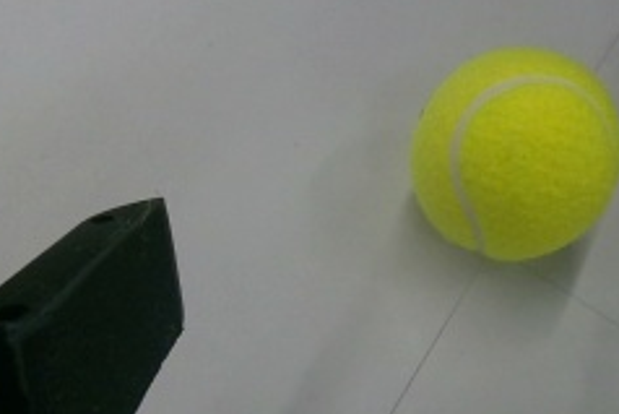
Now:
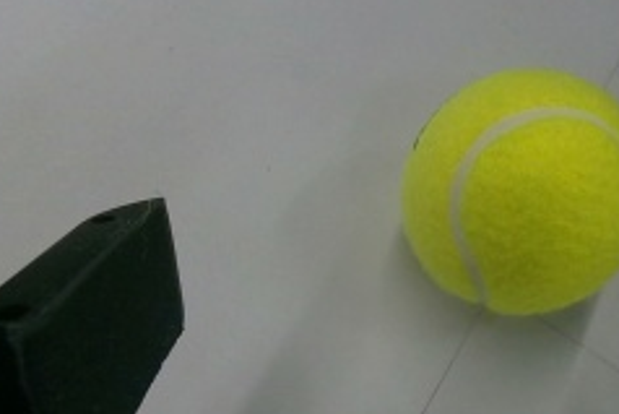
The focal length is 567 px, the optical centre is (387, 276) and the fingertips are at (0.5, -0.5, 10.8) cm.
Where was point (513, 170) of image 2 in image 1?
[501, 125]
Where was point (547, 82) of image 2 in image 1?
[531, 55]
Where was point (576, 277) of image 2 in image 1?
[557, 218]
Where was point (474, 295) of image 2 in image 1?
[472, 240]
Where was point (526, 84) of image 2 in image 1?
[513, 57]
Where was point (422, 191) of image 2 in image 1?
[427, 150]
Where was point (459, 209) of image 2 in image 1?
[457, 161]
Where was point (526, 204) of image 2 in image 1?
[512, 153]
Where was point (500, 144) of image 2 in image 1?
[491, 105]
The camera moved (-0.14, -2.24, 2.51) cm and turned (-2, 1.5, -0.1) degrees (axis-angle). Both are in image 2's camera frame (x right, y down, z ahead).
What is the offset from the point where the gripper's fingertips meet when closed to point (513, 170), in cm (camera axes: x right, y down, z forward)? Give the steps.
In image 1: (501, 125)
Lens distortion: small
Without the rotation = (501, 125) rotated by (2, -1.5, 0.1) degrees = (487, 105)
Disparity in y = 105 - 170 = -65 px
Pixels from centre = 105 - 276 = -171 px
Depth = (focal length × move down - pixels from centre × move ahead) / disparity = (567 × (-2.24) - (-171) × 2.51) / (-65) = (-1270.08 - (-429.21)) / (-65) = -840.87 / (-65) = 12.9 cm
Right of the camera = (x - centre x) × depth / focal length = (513 - 387) × 12.9 / 567 = 2.9 cm
Down from the camera = (y - centre y) × depth / focal length = (170 - 276) × 12.9 / 567 = -2.4 cm
From the fingertips = (right, down, depth) - fingertips = (2.9, -2.4, 12.9) - (0.5, -0.5, 10.8) = (2.4, -1.9, 2.1) cm
Is that point where the fingertips would close? no
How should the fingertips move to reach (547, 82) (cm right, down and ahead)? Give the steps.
In image 1: (531, 55)
Lens distortion: small
Without the rotation = (531, 55) rotated by (2, -1.5, 0.1) degrees = (518, 34)
Disparity in y = 34 - 82 = -48 px
Pixels from centre = 34 - 276 = -242 px
Depth = (focal length × move down - pixels from centre × move ahead) / disparity = (567 × (-2.24) - (-242) × 2.51) / (-48) = (-1270.08 - (-607.42)) / (-48) = -662.66 / (-48) = 13.8 cm
Right of the camera = (x - centre x) × depth / focal length = (547 - 387) × 13.8 / 567 = 3.9 cm
Down from the camera = (y - centre y) × depth / focal length = (82 - 276) × 13.8 / 567 = -4.7 cm
From the fingertips = (right, down, depth) - fingertips = (3.9, -4.7, 13.8) - (0.5, -0.5, 10.8) = (3.4, -4.2, 3.0) cm
Is that point where the fingertips would close? no
